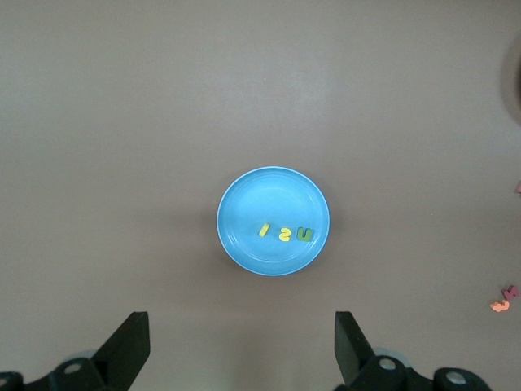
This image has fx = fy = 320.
The sun letters at <284, 234> lies roughly 40.9 centimetres from the fingertips.
The distance from the fingertips to the blue plate at <244, 204> is 40.7 centimetres.
